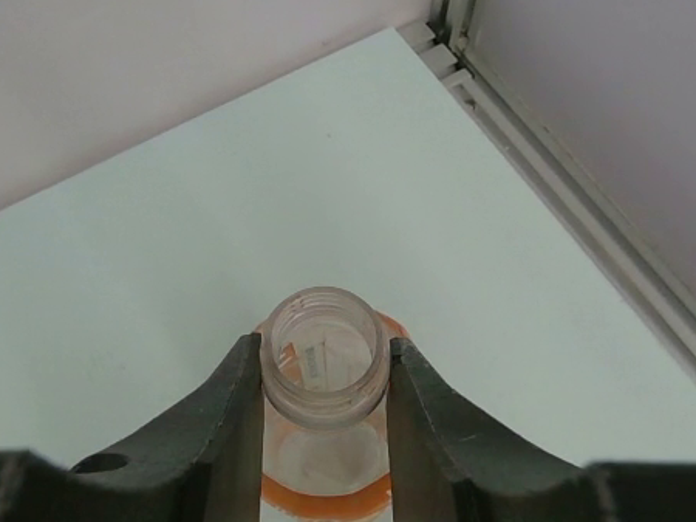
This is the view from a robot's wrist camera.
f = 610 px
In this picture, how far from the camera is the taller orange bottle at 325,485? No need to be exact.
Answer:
16 cm
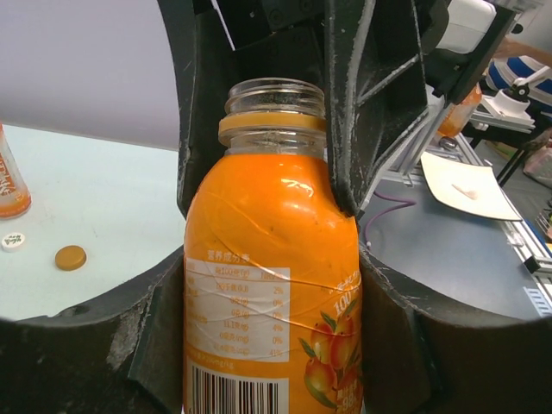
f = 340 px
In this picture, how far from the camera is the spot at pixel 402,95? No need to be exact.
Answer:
15 cm
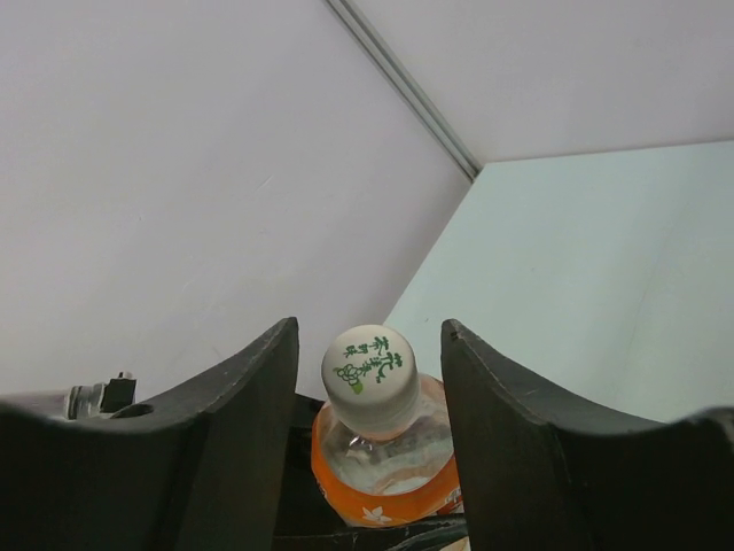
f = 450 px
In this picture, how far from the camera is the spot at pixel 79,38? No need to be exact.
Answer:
61 cm
